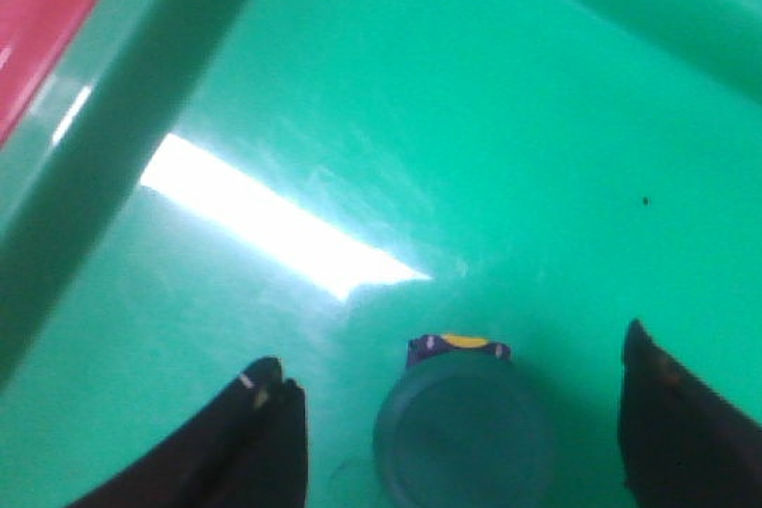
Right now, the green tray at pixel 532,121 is 13cm from the gripper tips.
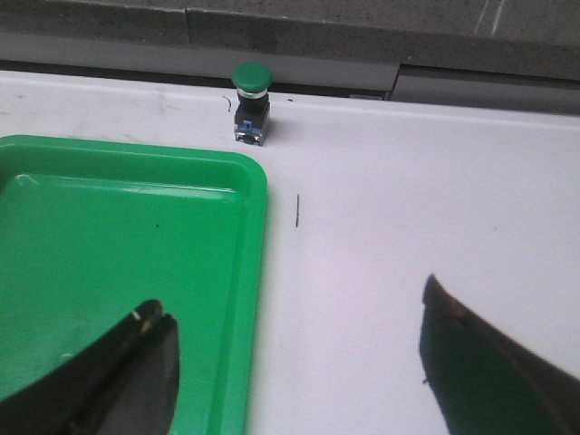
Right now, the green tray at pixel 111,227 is 32cm from the gripper tips.
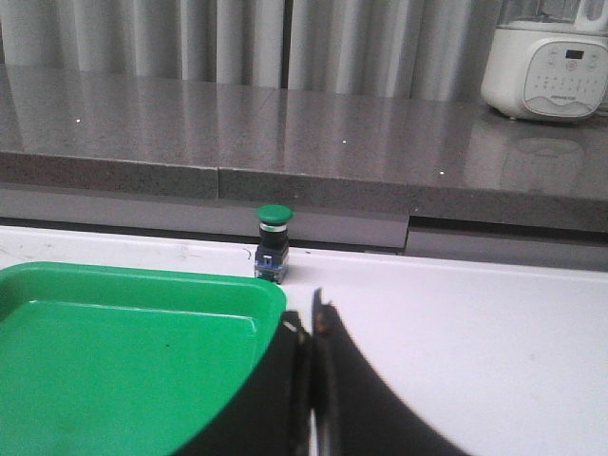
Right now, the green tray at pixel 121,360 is 30cm from the gripper tips.
